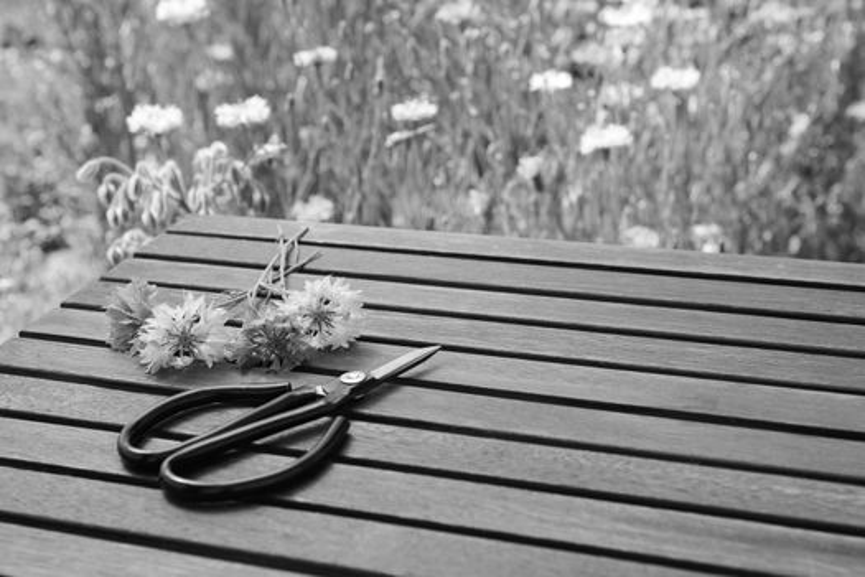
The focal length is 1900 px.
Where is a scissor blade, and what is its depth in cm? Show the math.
Pixel: (402, 363)
Edges: (371, 378), (440, 347)
Size in pixels = sqrt((440 - 371)^2 + (378 - 347)^2) = 76 px
Real size: about 3.9 cm
Depth = focal length * real size / size in pixels = 1900 * 3.9 / 76 = 97.5 cm
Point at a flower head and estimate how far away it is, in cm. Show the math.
Pixel: (183, 335)
Edges: (137, 350), (226, 318)
Size in pixels = sqrt((226 - 137)^2 + (350 - 318)^2) = 95 px
Real size: about 5.0 cm
Depth = focal length * real size / size in pixels = 1900 * 5.0 / 95 = 100.0 cm
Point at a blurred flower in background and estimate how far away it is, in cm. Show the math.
Pixel: (154, 119)
Edges: (127, 121), (182, 117)
Size in pixels = sqrt((182 - 127)^2 + (121 - 117)^2) = 55 px
Real size: about 4.2 cm
Depth = focal length * real size / size in pixels = 1900 * 4.2 / 55 = 145.1 cm
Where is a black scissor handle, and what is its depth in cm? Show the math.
Pixel: (201, 401)
Edges: (117, 444), (313, 389)
Size in pixels = sqrt((313 - 117)^2 + (444 - 389)^2) = 204 px
Real size: about 10.2 cm
Depth = focal length * real size / size in pixels = 1900 * 10.2 / 204 = 95.0 cm
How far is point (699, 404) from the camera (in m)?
0.95
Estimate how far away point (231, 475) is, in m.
0.91
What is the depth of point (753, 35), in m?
1.68
